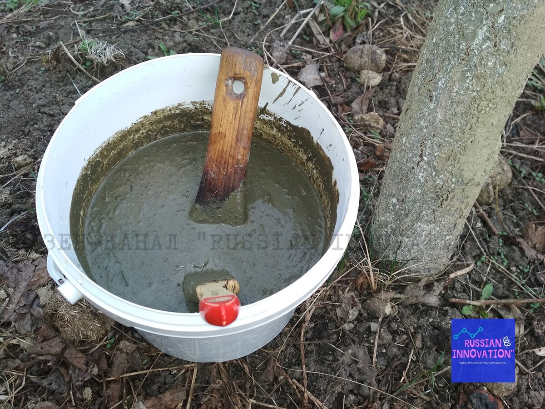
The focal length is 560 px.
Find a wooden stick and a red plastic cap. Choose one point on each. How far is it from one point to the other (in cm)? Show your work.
Wooden stick: at (231, 125), depth: about 55.2 cm
Red plastic cap: at (220, 310), depth: about 41.1 cm
Offset in the image plane: about 15.6 cm
Depth offset = 55.2 - 41.1 = 14.1 cm
Distance = sqrt(offset in the image plane^2 + depth offset^2) = sqrt(15.6^2 + 14.1^2) = 21.0 cm
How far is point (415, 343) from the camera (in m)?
0.59
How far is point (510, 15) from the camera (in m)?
0.42
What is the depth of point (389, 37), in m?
0.80
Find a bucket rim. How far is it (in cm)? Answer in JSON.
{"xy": [193, 319], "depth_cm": 42.4}
